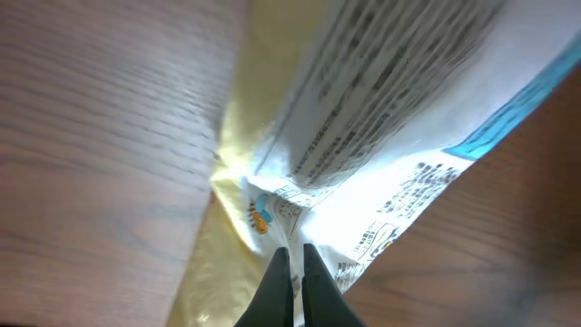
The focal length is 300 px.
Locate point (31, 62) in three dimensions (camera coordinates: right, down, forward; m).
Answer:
(-0.113, -0.044, 0.129)

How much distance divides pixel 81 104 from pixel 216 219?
0.315 feet

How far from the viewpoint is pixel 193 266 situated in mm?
212

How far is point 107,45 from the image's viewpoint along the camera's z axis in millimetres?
126

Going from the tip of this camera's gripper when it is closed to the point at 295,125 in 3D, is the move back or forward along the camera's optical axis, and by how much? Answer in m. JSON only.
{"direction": "forward", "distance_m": 0.051}

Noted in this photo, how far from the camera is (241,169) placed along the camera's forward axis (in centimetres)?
16.2

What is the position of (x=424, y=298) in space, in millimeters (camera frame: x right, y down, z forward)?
(118, 118, 254)

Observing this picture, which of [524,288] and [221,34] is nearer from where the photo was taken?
[221,34]

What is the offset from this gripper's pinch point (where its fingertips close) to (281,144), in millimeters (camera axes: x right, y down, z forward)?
(-3, -44, 57)

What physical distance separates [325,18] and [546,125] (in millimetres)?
136

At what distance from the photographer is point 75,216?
181mm

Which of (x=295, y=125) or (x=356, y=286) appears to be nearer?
(x=295, y=125)

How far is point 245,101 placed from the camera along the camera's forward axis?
14.2 centimetres

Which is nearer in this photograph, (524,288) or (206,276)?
(206,276)

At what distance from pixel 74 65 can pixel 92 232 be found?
0.11m

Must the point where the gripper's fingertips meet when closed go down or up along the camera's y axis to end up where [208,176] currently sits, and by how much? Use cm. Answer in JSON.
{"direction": "up", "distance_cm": 2.7}

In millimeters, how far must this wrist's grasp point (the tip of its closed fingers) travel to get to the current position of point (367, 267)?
150

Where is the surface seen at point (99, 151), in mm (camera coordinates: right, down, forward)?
(-100, -6, 156)

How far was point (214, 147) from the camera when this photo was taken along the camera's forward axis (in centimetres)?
15.8

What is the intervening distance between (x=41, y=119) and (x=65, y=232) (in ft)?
0.27

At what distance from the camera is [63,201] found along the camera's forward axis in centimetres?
17.4

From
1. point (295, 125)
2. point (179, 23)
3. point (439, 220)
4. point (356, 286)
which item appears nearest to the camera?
point (179, 23)

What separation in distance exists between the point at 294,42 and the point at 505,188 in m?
0.16

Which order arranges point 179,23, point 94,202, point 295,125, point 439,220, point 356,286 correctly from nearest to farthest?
point 179,23, point 295,125, point 94,202, point 439,220, point 356,286

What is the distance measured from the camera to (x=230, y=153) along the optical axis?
15.9cm

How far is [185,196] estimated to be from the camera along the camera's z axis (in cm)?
17.6

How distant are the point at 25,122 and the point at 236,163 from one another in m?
0.10
